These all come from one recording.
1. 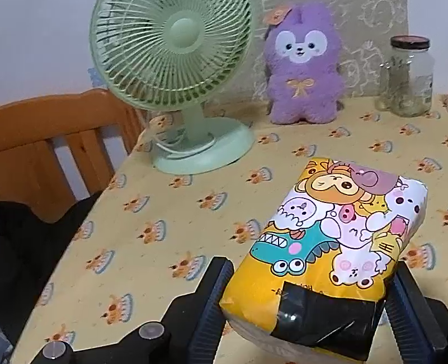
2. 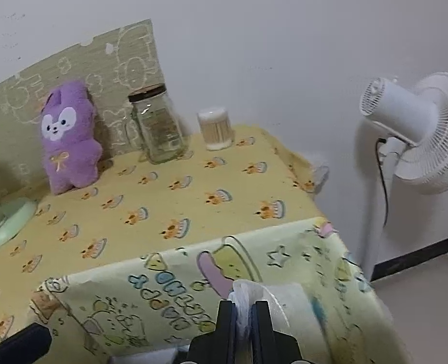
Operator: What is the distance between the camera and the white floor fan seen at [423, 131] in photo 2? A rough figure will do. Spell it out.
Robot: Twenty inches
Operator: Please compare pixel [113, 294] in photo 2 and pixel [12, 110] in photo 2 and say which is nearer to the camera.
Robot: Pixel [113, 294] in photo 2
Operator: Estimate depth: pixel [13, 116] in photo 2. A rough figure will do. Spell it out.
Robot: Twenty-two inches
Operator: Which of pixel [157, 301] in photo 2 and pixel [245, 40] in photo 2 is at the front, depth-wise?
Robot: Pixel [157, 301] in photo 2
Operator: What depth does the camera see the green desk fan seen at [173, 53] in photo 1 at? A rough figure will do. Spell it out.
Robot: Fifteen inches
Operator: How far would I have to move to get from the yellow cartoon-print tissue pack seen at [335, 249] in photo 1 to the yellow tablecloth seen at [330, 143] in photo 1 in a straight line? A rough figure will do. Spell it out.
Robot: Seventeen inches
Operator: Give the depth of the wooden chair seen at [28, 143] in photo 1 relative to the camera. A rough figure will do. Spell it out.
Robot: Thirty-one inches
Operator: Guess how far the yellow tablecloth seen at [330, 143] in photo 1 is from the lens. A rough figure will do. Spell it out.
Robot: Twenty inches
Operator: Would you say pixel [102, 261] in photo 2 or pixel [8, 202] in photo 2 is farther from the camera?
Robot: Pixel [8, 202] in photo 2
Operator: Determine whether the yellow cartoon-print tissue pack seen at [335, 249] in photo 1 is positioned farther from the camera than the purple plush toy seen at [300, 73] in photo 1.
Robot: No
